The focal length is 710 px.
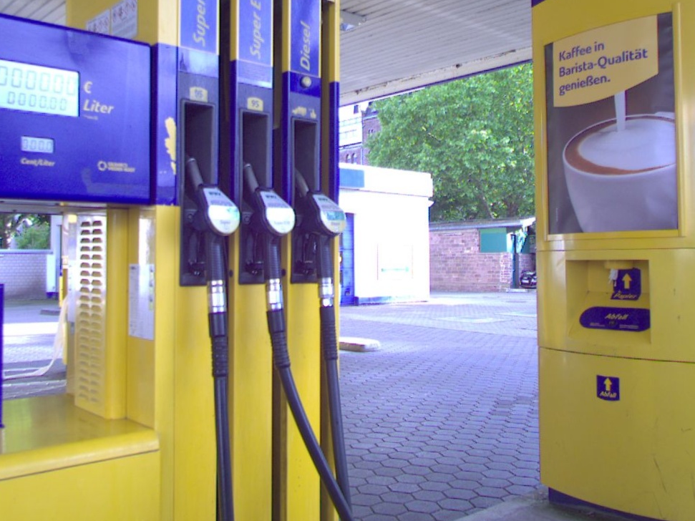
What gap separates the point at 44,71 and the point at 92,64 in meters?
0.10

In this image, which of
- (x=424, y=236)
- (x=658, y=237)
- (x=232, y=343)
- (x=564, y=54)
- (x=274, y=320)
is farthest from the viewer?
(x=424, y=236)

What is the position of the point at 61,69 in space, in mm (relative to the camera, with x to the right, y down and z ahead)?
(-548, -353, 1310)

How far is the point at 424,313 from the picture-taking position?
20878mm

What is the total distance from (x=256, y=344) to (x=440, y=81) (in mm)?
5892

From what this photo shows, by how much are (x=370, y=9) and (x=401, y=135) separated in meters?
39.0

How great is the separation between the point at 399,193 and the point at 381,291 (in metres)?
3.39

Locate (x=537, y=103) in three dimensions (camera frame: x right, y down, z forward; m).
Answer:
(1.03, -0.83, 3.96)

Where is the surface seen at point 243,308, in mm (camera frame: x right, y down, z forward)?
(-1576, 692, 10662)

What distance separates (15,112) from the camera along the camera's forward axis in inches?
54.5

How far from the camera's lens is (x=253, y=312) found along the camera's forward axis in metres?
10.6

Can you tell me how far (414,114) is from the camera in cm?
3991

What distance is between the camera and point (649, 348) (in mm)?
12899

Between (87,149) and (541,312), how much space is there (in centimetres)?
312

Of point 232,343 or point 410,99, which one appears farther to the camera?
point 410,99

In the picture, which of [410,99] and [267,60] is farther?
[410,99]

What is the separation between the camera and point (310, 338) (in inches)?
429

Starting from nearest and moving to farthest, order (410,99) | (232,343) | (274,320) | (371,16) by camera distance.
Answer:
(371,16) < (274,320) < (232,343) < (410,99)

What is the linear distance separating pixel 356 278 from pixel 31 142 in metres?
22.5

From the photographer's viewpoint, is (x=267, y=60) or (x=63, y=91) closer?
(x=63, y=91)

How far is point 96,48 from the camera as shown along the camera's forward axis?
1317mm

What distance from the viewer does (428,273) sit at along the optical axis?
26.0 m

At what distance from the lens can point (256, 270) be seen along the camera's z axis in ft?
67.9
